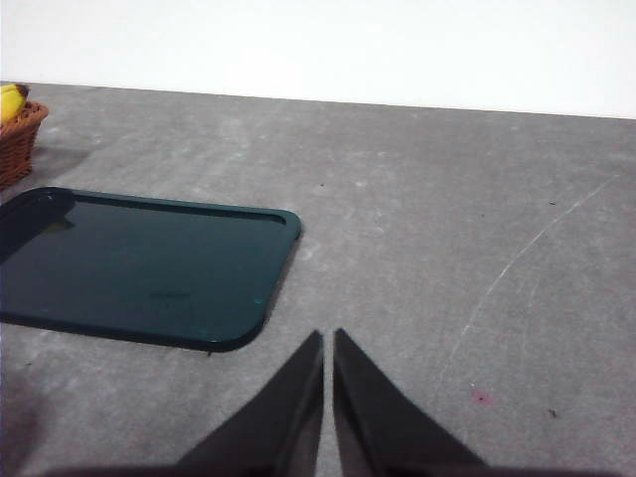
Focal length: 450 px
[INFO] d(the point at (500, 45), the point at (407, 440)) (inches): 26.2
[INFO] the point at (400, 73) z distance from camera (inches): 26.0
[INFO] pixel of the dark tray: (140, 262)
